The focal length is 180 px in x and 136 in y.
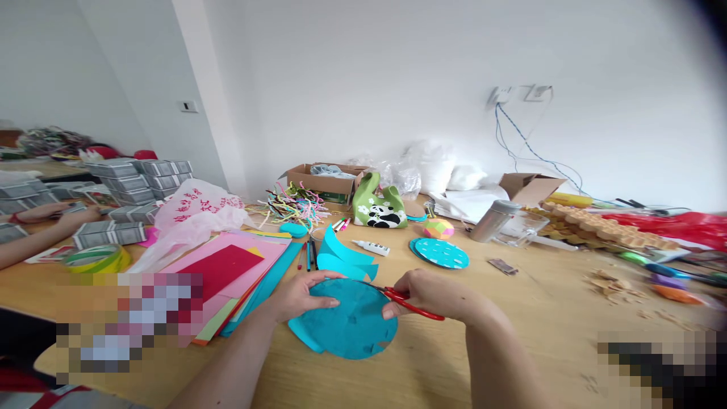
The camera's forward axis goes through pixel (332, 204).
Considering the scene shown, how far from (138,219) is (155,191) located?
171 mm

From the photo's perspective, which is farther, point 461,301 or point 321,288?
point 321,288

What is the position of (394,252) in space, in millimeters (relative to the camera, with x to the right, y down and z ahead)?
(195, 201, 558)

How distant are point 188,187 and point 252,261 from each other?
0.450 meters

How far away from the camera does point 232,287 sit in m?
0.398

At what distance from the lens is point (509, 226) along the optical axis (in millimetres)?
635

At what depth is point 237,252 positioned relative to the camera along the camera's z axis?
1.692 feet

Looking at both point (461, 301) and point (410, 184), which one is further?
point (410, 184)

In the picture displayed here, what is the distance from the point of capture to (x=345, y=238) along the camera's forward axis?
0.621m

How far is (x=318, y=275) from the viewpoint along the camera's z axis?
0.978 ft

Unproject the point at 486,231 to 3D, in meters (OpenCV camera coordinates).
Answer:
(0.548, 0.129, 0.630)

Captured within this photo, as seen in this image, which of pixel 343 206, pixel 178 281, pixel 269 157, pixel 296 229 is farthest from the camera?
pixel 269 157

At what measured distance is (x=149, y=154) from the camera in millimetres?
1430

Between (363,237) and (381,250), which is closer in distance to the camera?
(381,250)

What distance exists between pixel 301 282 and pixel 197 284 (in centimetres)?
29.4

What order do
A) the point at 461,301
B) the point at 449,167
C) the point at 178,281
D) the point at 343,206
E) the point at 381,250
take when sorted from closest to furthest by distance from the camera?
the point at 461,301, the point at 178,281, the point at 381,250, the point at 343,206, the point at 449,167

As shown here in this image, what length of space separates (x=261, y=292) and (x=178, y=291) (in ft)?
0.560

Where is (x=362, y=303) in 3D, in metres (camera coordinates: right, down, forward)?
(0.049, 0.208, 0.279)

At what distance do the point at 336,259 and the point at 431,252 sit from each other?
349 millimetres

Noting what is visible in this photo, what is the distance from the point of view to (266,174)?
1556mm

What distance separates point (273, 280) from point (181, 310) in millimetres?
199

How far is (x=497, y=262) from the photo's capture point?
1.748ft

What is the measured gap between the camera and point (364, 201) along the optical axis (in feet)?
2.431
